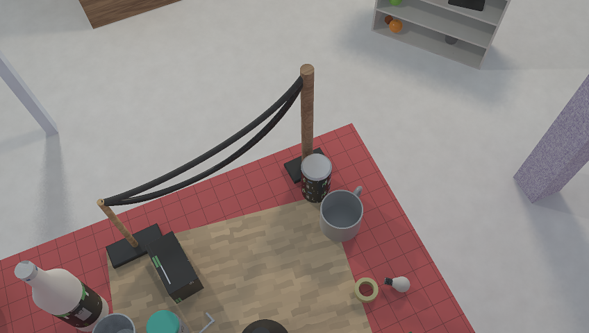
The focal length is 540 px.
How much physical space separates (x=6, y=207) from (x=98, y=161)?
40.6 cm

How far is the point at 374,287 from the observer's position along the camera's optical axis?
1.120 meters

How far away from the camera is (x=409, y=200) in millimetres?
2193

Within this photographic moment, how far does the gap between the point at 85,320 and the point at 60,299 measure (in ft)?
0.426

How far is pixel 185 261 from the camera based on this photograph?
1100 millimetres

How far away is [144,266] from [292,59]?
1596 millimetres

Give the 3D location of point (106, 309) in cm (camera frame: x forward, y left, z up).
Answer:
(111.6, 39.0, -29.6)

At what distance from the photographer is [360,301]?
1.124 meters

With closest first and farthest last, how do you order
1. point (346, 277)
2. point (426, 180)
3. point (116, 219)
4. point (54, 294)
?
point (54, 294)
point (116, 219)
point (346, 277)
point (426, 180)

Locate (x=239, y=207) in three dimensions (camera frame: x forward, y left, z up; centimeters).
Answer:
(123.4, 12.7, -9.5)

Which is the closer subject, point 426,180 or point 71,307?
point 71,307

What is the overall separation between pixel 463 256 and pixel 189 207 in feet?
4.112

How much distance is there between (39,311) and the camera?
113.0 cm

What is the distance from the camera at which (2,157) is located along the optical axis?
2332mm

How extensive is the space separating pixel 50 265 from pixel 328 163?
64.9 cm

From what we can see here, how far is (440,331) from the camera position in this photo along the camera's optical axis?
3.586 ft

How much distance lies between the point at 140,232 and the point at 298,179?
0.373 metres

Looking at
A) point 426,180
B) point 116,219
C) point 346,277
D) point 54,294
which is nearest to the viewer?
point 54,294

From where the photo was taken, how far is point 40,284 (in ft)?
2.941

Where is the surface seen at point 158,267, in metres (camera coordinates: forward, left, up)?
(1.095, 0.277, -0.206)

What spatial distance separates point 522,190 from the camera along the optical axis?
219.8 centimetres

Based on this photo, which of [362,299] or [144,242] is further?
[144,242]
